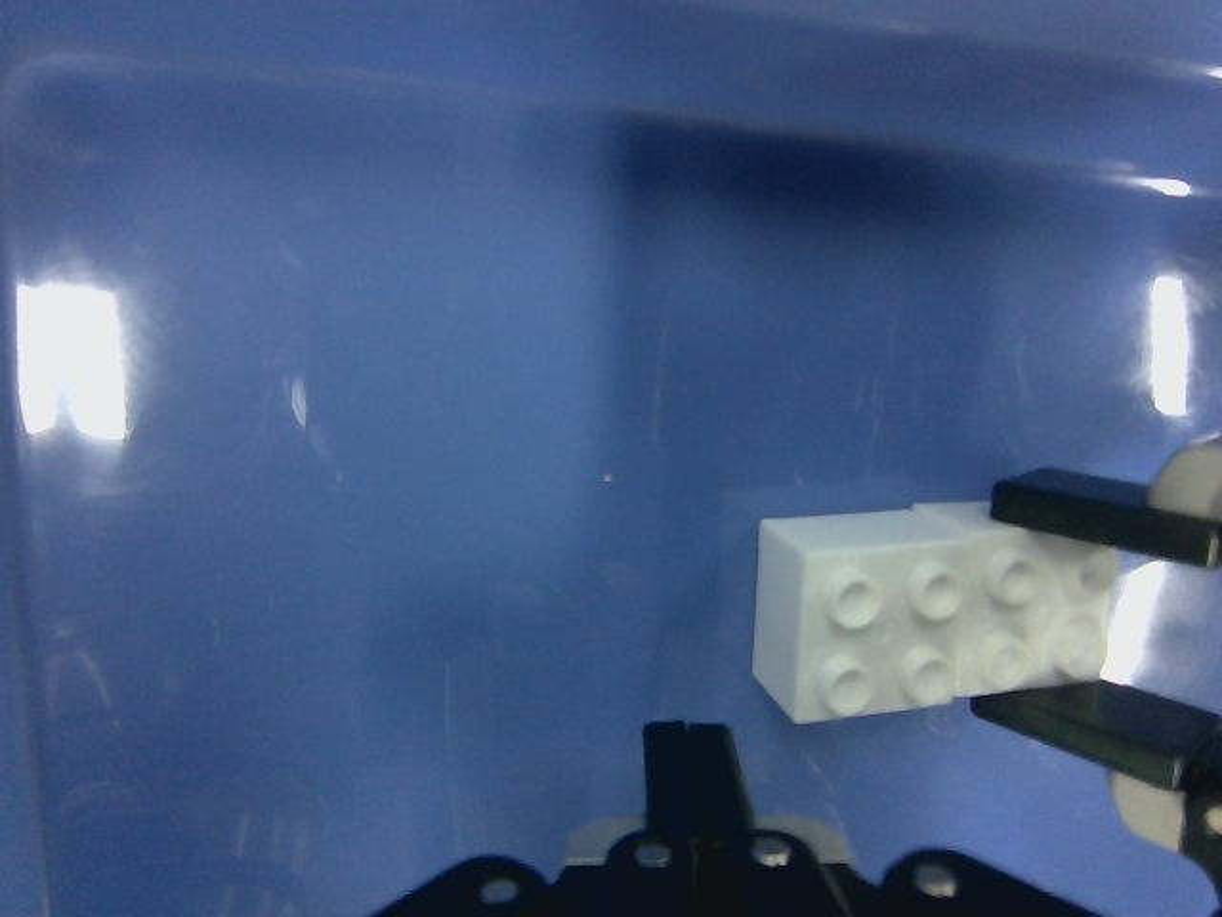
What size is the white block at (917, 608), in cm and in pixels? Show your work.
Real size ≈ 6.5 cm
Edges: (756, 624), (1109, 590)
Size in the image = √((1109 − 756)² + (624 − 590)²) = 355 px
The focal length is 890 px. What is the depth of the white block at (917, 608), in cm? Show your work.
Distance = focal length × real size ÷ size in the image = 890 × 6.5 ÷ 355 = 16.3 cm
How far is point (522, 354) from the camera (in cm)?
14.7
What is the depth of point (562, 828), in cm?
17.1
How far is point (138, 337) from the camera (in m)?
0.132
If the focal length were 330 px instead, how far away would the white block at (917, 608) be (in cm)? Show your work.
Distance = focal length × real size ÷ size in the image = 330 × 6.5 ÷ 355 = 6.0 cm
